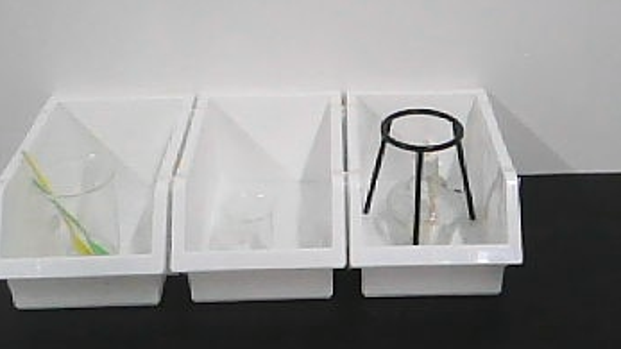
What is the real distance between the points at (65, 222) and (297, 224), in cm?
23.1
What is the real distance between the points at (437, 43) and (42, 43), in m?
0.42
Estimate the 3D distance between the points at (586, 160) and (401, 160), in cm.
21.3
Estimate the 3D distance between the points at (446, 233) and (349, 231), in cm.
14.2
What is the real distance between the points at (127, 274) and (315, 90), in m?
0.29
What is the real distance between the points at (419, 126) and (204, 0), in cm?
26.7
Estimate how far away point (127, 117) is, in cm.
94.5
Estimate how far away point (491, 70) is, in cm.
96.1
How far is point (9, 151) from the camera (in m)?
0.98
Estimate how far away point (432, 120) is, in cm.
96.6
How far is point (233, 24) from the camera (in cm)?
92.4
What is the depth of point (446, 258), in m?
0.78
